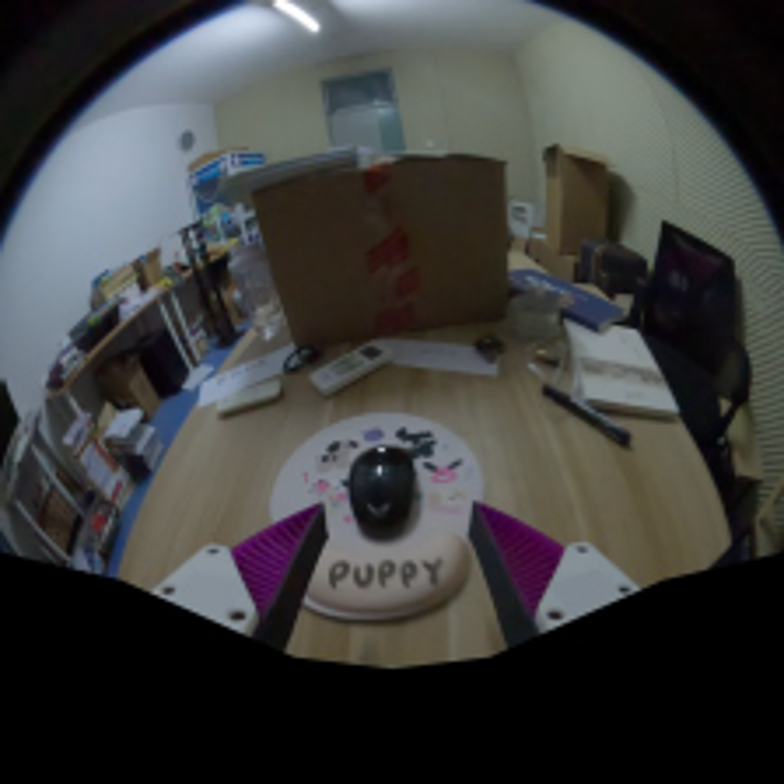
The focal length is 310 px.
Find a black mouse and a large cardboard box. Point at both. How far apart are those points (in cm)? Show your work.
Black mouse: at (383, 481), depth ≈ 27.2 cm
Large cardboard box: at (411, 239), depth ≈ 44.9 cm
Offset in the image plane ≈ 32.7 cm
Depth offset = 44.9 - 27.2 = 17.7 cm
Straight-line distance = sqrt(offset in the image plane^2 + depth offset^2) = sqrt(32.7^2 + 17.7^2) = 37.2 cm
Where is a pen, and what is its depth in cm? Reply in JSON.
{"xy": [603, 421], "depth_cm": 31.4}
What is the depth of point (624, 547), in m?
0.200
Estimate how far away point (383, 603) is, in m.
0.200
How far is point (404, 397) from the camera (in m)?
0.426
